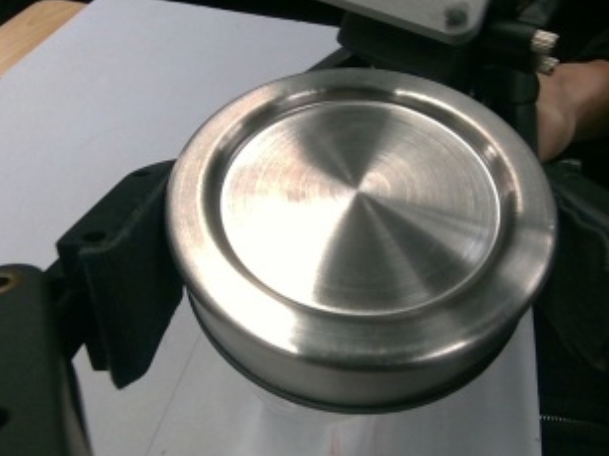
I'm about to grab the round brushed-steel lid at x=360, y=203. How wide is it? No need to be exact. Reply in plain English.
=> The round brushed-steel lid at x=360, y=203 measures 7 centimeters across.
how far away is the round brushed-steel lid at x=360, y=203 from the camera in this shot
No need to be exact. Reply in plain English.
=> Looking through the camera, the round brushed-steel lid at x=360, y=203 is about 9 centimeters away.
